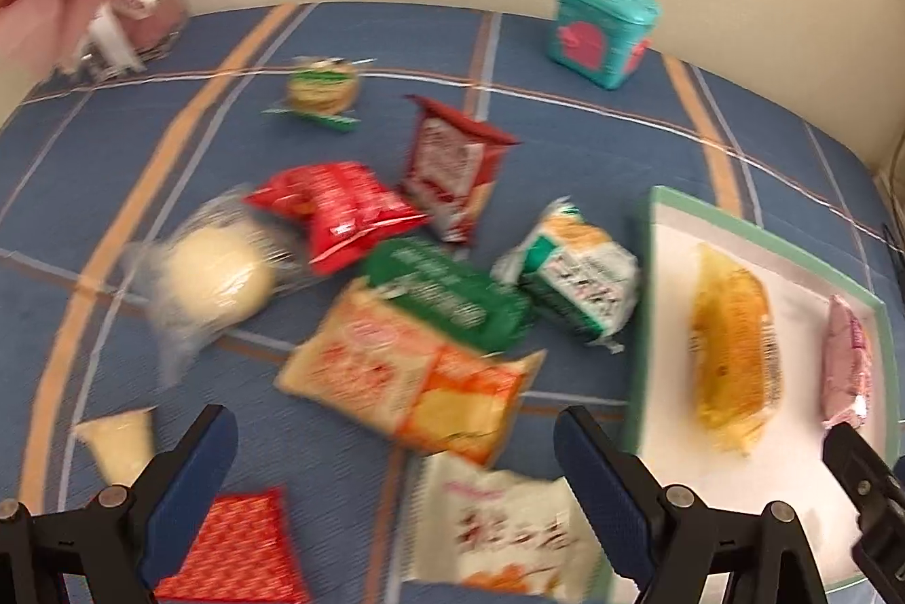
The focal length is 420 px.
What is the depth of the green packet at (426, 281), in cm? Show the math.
True size ≈ 7.8 cm
Edges: (372, 250), (523, 336)
Size in pixels = √((523 - 372)² + (336 - 250)²) = 174 px
Distance from the camera = focal length × true size / size in pixels = 420 × 7.8 / 174 = 18.8 cm
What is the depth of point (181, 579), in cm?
15.0
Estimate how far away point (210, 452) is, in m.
0.089
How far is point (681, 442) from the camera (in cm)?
17.5
